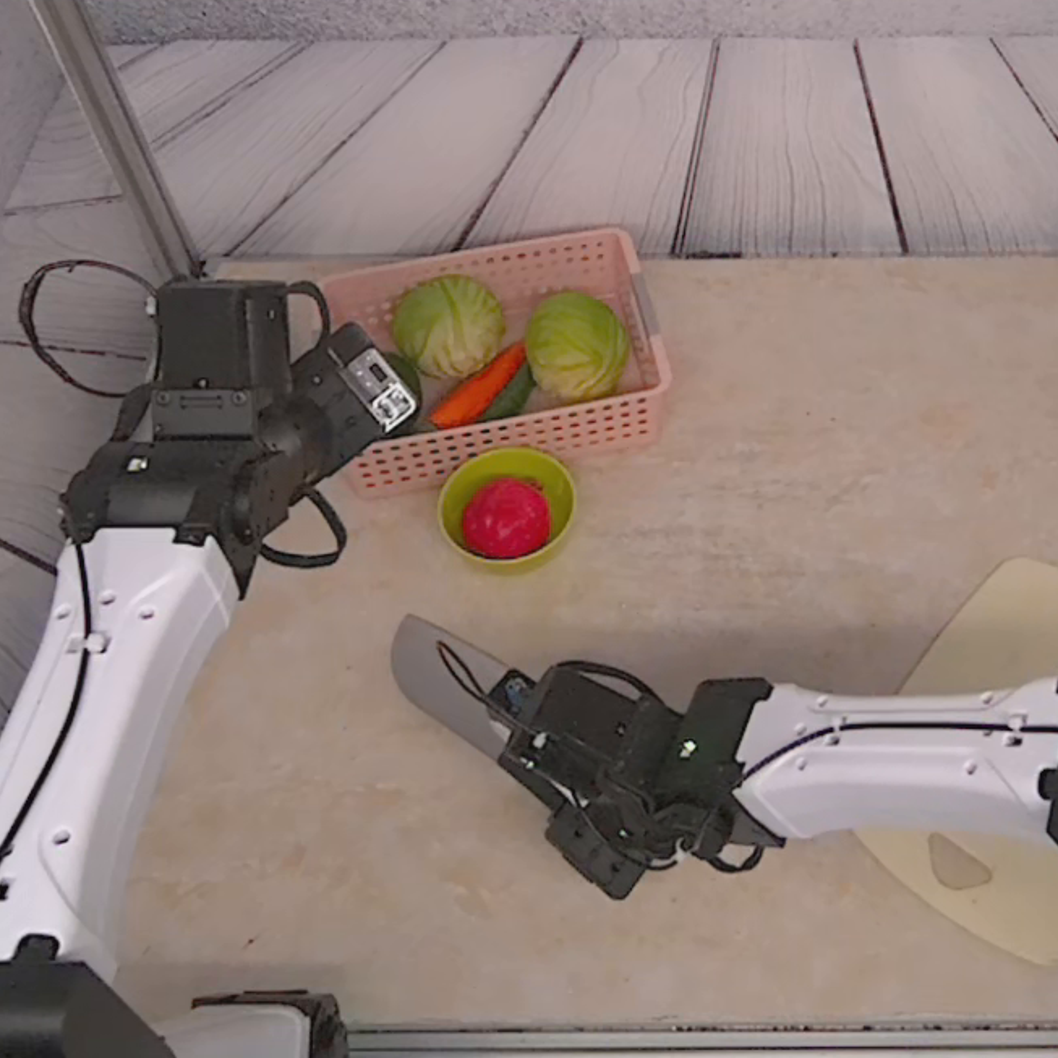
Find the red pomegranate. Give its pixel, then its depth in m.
(507, 517), 0.967 m
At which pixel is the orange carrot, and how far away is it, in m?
(482, 384), 1.111 m
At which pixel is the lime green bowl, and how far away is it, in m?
(465, 477), 1.009 m
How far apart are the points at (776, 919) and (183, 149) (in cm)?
86.1
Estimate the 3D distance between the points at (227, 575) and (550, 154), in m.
0.703
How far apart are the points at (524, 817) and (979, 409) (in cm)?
53.4
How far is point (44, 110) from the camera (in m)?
1.033
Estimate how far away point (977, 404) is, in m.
1.131
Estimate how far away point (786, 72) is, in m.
1.104
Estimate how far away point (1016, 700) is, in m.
0.539
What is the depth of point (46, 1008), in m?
0.387
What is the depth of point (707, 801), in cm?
61.3
